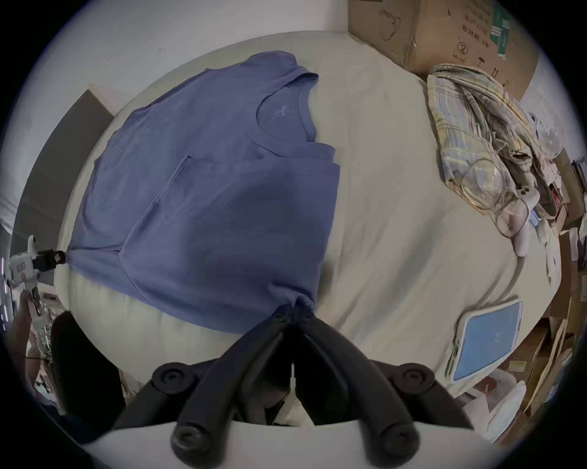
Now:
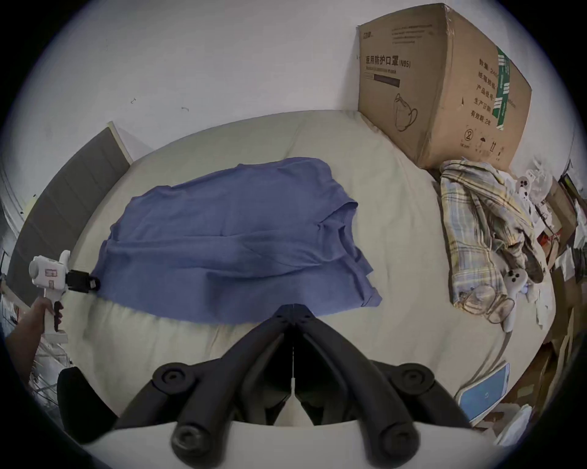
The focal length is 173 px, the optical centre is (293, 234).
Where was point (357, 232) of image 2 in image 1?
[315, 100]
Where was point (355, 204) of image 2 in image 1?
[314, 76]
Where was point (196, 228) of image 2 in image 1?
[157, 128]
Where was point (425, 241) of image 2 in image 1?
[403, 113]
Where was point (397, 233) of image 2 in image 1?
[365, 101]
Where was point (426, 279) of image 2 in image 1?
[404, 144]
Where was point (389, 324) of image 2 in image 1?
[348, 180]
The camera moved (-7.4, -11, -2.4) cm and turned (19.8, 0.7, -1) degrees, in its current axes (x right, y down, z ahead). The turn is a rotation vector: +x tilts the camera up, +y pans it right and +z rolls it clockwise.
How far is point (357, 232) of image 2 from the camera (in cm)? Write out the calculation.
In image 1: (315, 100)
Lens distortion: too large to triangulate
Depth by eye ≈ 26.9 cm
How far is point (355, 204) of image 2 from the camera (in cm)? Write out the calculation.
In image 1: (314, 76)
Lens distortion: too large to triangulate
Depth by eye ≈ 29.4 cm
